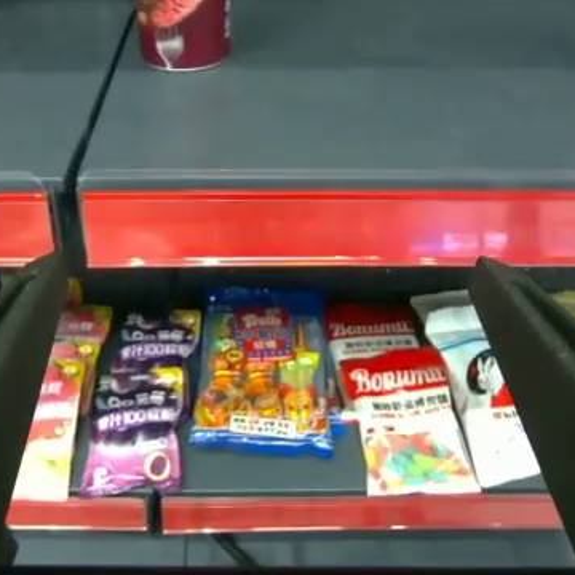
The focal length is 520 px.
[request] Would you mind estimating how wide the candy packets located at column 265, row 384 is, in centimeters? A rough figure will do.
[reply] About 15 centimeters.
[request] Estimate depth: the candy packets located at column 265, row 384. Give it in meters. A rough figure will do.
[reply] About 0.62 meters.
